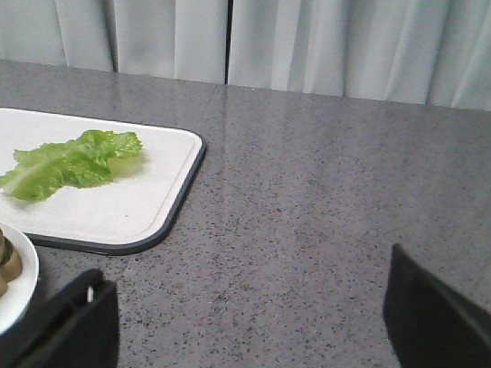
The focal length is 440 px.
am i left of the white plate at (11,306)
Write 1 for yes and 0 for no.

0

Up-down offset from the TCP line to the white plate at (11,306), per the wrist camera?

Down 12.9 centimetres.

How far forward must the end effector still travel before its fingertips draw even with the white plate at (11,306)?

About 16.9 centimetres.

